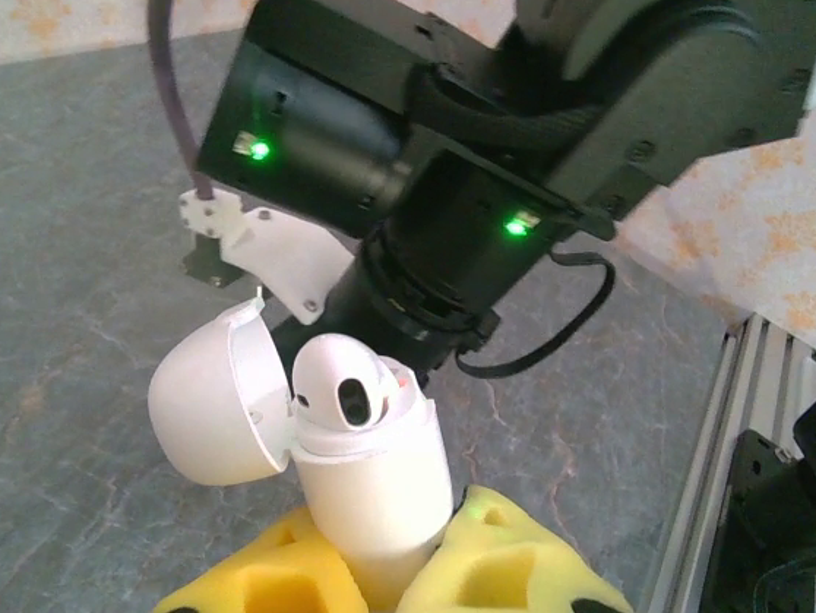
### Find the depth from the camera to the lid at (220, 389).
About 6.9cm.

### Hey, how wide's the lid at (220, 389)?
About 1.8cm.

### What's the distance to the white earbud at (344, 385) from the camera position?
About 7.2cm.

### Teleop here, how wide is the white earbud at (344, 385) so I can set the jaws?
About 1.3cm.

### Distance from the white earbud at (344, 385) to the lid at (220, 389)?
About 1.5cm.

